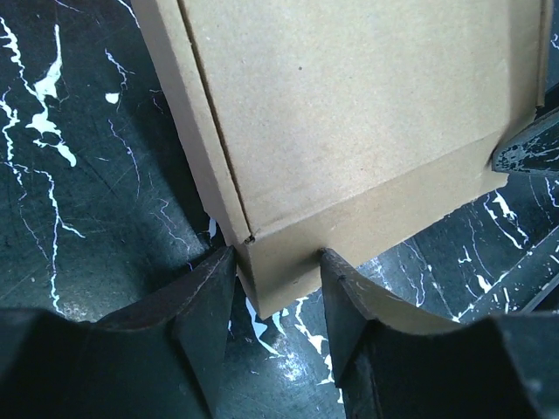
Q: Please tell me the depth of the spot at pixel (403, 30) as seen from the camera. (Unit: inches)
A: 5.5 inches.
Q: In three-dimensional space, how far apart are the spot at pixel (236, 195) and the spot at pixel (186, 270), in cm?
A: 5.6 centimetres.
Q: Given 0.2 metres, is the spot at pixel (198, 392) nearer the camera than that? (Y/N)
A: Y.
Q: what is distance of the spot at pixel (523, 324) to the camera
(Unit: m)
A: 0.033 metres.
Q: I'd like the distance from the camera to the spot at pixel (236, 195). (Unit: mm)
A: 121 millimetres.
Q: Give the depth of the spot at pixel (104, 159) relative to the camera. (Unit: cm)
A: 15.2 centimetres.
